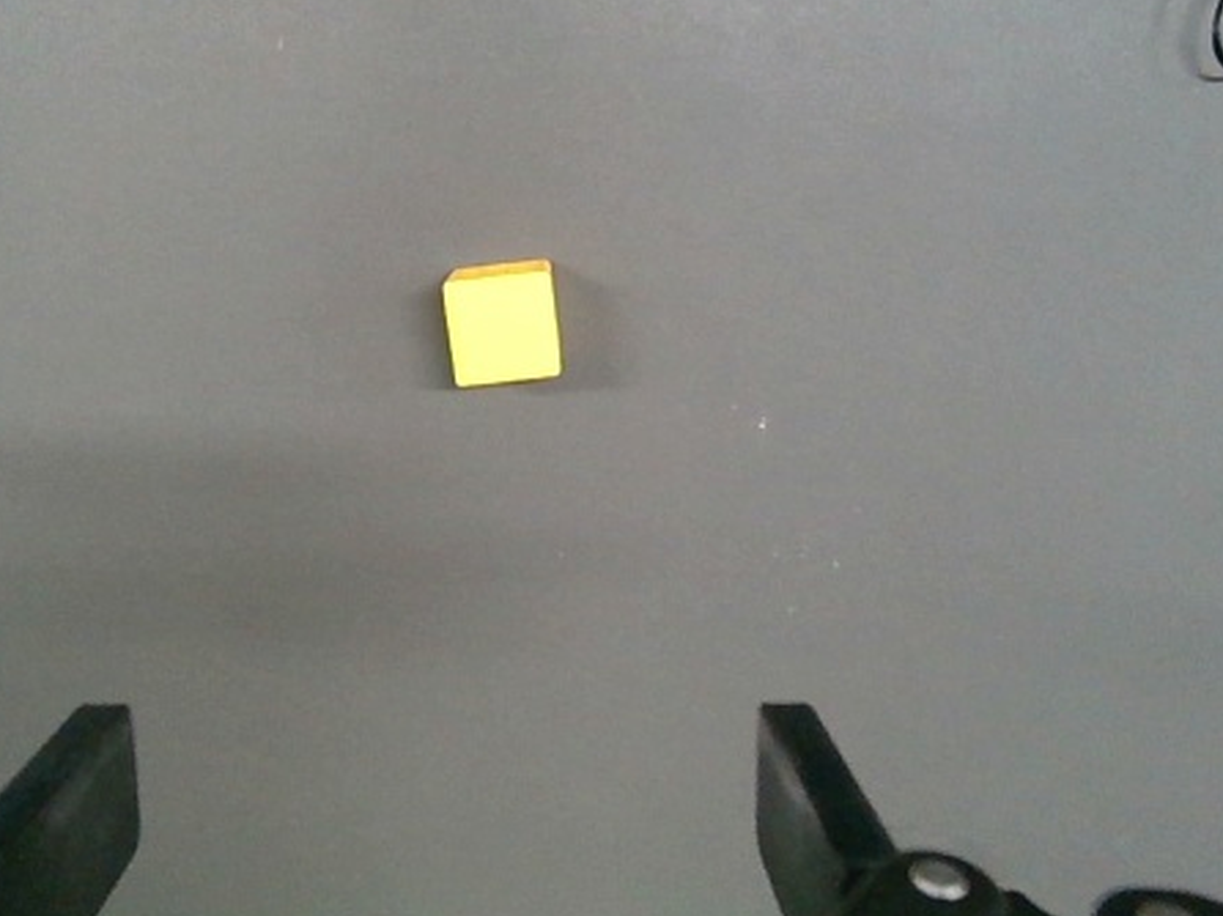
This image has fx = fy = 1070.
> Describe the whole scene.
A yellow block sits on a plain grey surface with a few tiny pale specks on it. Two dark gripper fingers reach in from the bottom of the view, and part of another object is just visible at the top right corner.
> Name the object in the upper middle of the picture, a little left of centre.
It is a small yellow block shaped like a cube.
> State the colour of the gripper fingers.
The gripper fingers are black.
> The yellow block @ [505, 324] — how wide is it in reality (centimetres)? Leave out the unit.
5.4
